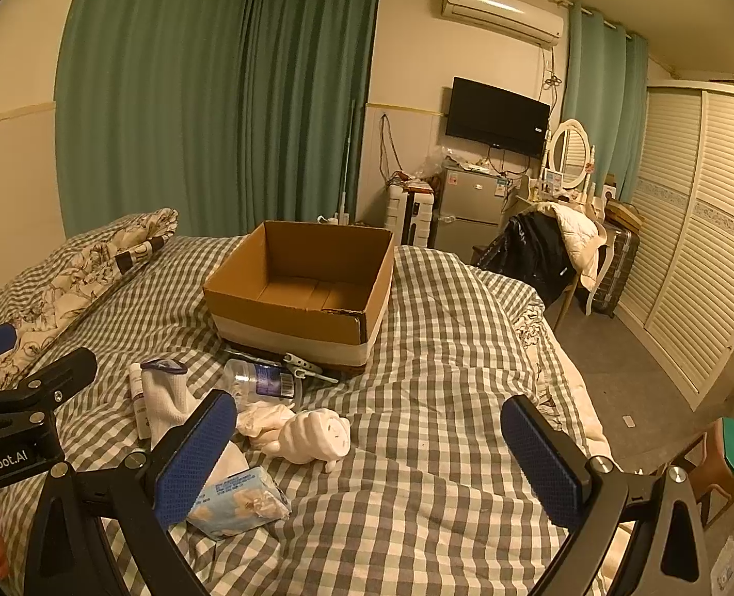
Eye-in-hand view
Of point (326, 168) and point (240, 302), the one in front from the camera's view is point (240, 302).
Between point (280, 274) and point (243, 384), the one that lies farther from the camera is point (280, 274).
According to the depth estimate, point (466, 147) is 195.2 cm from the camera.
